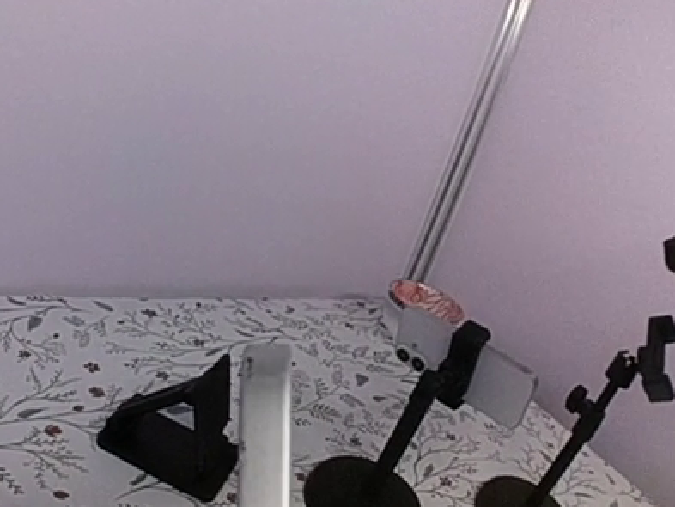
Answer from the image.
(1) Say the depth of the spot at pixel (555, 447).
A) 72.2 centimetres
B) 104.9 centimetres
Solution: A)
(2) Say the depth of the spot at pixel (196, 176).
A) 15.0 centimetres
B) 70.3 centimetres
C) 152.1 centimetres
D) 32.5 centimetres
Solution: B)
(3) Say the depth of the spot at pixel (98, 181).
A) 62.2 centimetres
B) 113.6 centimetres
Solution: A)
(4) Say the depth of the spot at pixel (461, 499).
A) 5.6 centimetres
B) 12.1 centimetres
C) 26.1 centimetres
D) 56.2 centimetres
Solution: D)
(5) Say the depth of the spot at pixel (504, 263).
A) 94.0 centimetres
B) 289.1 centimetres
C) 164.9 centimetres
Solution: A)
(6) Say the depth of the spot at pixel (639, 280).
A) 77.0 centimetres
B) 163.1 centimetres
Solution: A)
